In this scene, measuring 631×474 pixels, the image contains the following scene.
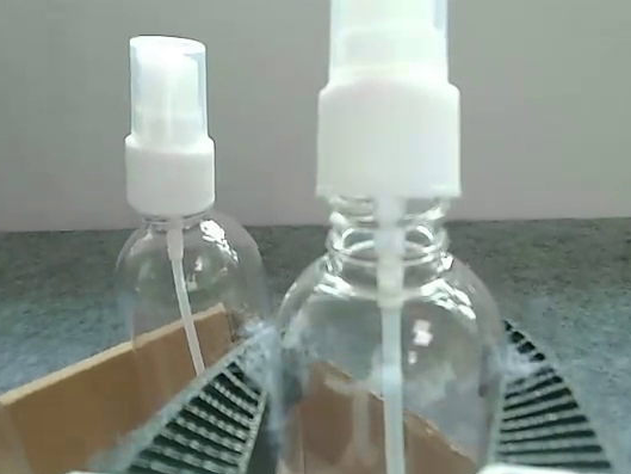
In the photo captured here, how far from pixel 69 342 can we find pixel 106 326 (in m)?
0.02

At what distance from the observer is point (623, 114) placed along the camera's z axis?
1.114 feet

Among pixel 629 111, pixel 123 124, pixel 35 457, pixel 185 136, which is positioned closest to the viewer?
pixel 185 136

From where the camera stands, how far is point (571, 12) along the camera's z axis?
32.2cm

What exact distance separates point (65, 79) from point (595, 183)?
372 mm

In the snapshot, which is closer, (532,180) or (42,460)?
(42,460)

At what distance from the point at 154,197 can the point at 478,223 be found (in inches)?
11.07

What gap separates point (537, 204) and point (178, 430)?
33.8cm

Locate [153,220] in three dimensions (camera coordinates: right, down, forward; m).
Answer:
(-0.042, -0.004, 0.140)

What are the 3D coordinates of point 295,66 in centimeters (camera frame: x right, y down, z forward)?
(-1.3, -11.2, 35.9)

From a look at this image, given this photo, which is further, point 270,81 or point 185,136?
point 270,81

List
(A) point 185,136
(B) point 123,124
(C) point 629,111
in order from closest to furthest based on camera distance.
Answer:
(A) point 185,136 → (C) point 629,111 → (B) point 123,124

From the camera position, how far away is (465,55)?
340 millimetres

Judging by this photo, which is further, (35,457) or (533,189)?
(533,189)

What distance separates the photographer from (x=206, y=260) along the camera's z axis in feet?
0.48

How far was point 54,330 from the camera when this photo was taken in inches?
11.82

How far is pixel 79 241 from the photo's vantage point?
0.41 m

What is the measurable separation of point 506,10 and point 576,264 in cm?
15.8

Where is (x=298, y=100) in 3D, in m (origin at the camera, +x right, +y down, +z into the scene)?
(-0.011, -0.092, 0.367)

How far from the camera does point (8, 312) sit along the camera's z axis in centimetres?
32.5

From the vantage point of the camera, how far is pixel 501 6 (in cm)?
32.6

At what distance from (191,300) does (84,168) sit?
30.6 centimetres

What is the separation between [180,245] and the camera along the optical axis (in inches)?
5.64
